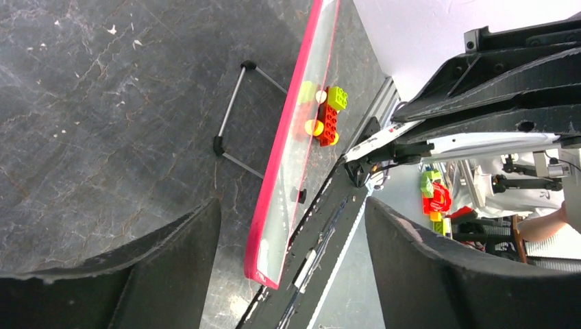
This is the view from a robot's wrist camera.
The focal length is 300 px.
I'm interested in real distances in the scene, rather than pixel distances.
the point at x=512, y=92 → the point at x=391, y=282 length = 0.158 meters
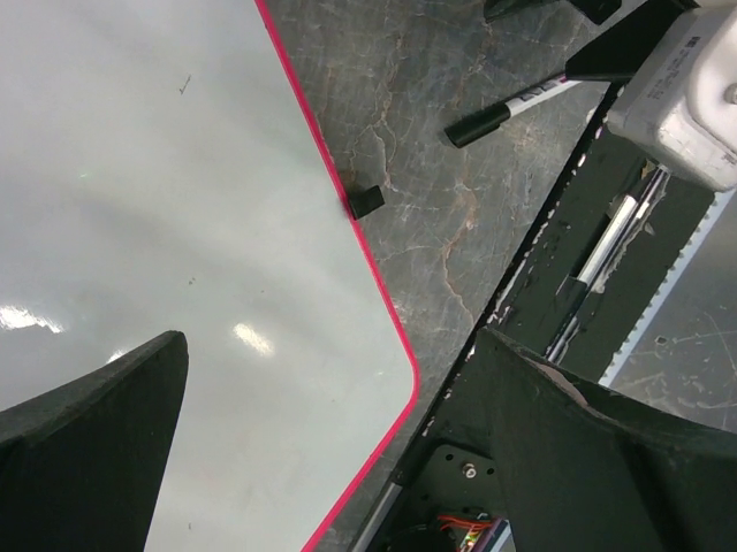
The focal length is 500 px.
the point at x=586, y=23 → the point at x=671, y=399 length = 0.308 meters
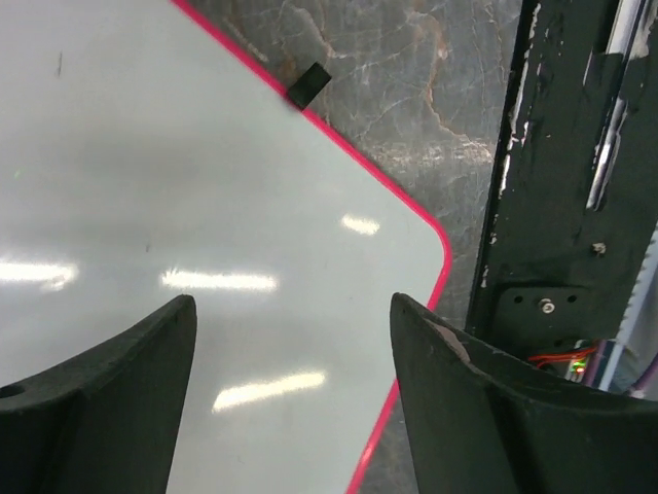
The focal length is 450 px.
the point at x=405, y=300 → the point at x=469, y=424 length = 0.060 meters
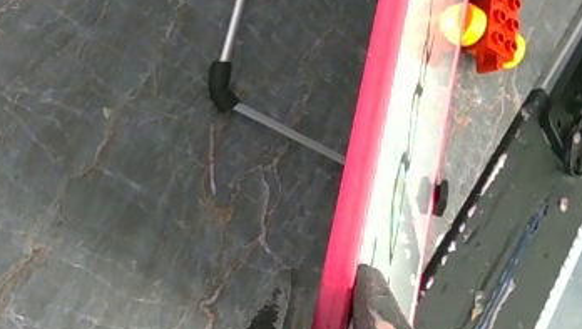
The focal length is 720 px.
the point at x=241, y=112 → the point at x=500, y=232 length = 0.239 meters
